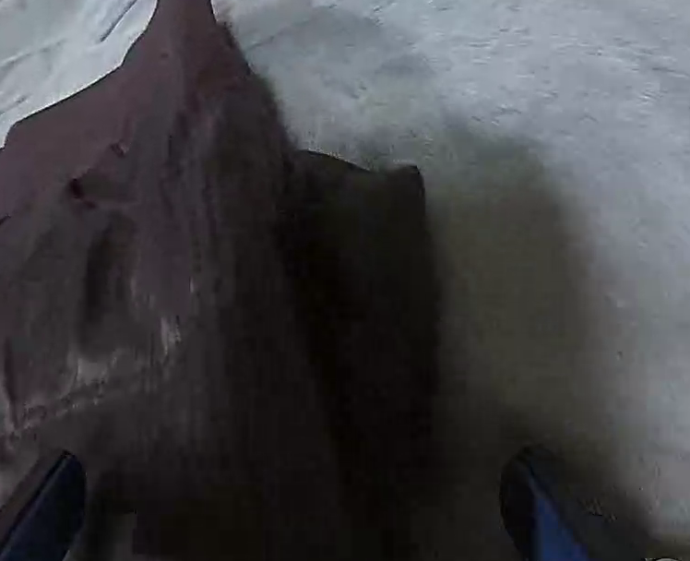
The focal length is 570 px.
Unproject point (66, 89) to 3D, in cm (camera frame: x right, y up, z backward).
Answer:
(-18.0, 12.8, -32.7)

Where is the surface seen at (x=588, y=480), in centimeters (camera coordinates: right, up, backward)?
(5.2, -4.1, -10.7)

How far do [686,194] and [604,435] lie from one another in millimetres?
62

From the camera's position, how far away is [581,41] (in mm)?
155

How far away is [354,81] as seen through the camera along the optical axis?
0.192 m

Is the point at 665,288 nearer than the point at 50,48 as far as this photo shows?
Yes

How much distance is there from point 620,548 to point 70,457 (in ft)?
0.345

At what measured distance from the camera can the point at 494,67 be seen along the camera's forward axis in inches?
6.64

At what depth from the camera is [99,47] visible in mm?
329

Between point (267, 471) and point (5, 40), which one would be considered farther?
point (5, 40)

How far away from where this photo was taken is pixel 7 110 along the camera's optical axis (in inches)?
13.63

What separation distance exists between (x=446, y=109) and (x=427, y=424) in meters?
0.096

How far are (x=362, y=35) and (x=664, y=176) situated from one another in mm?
126

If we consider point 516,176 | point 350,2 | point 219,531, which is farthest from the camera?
point 350,2

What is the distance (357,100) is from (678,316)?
0.124 meters

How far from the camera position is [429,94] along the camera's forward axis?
17.4cm

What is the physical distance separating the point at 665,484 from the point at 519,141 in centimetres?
9.8

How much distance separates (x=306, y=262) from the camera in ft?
0.435

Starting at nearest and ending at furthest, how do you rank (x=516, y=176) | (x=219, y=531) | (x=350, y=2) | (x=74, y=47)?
1. (x=219, y=531)
2. (x=516, y=176)
3. (x=350, y=2)
4. (x=74, y=47)

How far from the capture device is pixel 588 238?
130 millimetres

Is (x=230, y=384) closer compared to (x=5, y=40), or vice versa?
(x=230, y=384)

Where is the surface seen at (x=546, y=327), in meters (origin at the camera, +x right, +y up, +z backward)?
(0.047, -0.011, -0.125)

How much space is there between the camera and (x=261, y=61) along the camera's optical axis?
22.3 centimetres
